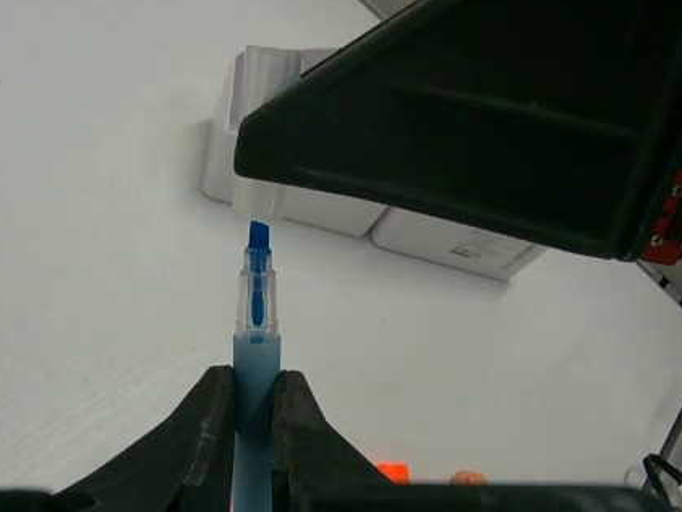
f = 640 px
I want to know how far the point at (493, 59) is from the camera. About 0.128m.
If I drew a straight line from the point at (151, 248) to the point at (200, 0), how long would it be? About 0.310m.
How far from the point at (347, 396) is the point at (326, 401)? About 0.017m.
